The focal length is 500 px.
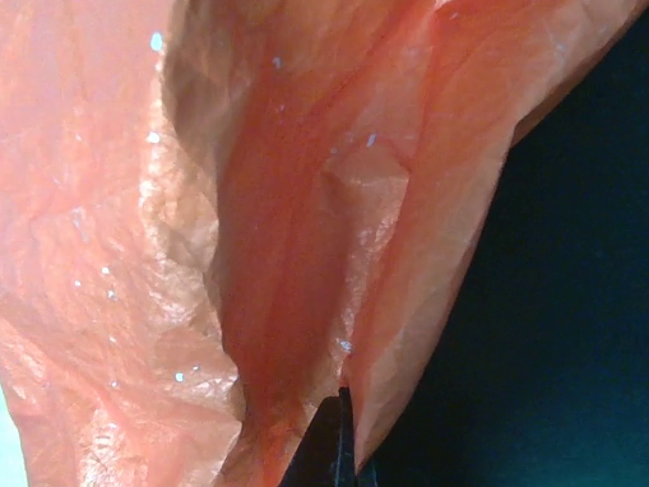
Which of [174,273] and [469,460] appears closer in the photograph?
[174,273]

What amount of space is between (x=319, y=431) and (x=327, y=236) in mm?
40

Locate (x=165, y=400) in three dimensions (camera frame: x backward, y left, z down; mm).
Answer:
(-95, 30, 30)

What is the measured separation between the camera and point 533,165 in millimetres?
105

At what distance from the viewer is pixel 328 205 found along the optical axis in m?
0.100

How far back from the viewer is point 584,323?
9.9 cm

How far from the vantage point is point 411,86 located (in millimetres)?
95

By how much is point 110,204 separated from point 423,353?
0.058 metres

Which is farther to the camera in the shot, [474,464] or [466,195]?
[474,464]

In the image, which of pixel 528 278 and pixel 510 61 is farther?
pixel 528 278

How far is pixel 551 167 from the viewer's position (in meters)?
0.103

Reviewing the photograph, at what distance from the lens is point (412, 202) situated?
3.58 inches

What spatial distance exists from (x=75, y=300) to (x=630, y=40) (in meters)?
0.121

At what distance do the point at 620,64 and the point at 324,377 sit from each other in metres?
0.089

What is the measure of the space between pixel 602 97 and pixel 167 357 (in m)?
0.099

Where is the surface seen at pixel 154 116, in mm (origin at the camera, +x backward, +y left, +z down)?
(-76, 25, -19)

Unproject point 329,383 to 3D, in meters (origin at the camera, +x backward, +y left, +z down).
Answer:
(-0.105, -0.001, 0.030)

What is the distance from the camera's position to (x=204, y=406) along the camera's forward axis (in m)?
0.093

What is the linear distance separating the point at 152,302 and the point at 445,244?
0.051 metres

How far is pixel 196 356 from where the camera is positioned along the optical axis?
8.9 centimetres

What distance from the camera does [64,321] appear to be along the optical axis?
0.100 meters
